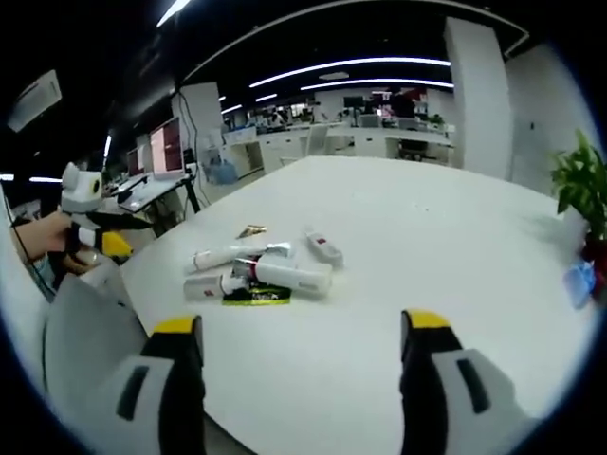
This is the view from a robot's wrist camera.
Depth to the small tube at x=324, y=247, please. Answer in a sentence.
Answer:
The small tube at x=324, y=247 has a depth from the camera of 34.7 cm.
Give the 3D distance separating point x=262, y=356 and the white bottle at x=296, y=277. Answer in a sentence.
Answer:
The actual distance between point x=262, y=356 and the white bottle at x=296, y=277 is close to 12.8 cm.
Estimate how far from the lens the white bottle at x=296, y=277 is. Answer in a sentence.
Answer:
Measured from the camera, the white bottle at x=296, y=277 is 29.1 cm away.
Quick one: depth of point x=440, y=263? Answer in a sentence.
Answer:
The depth at point x=440, y=263 is 29.6 cm.
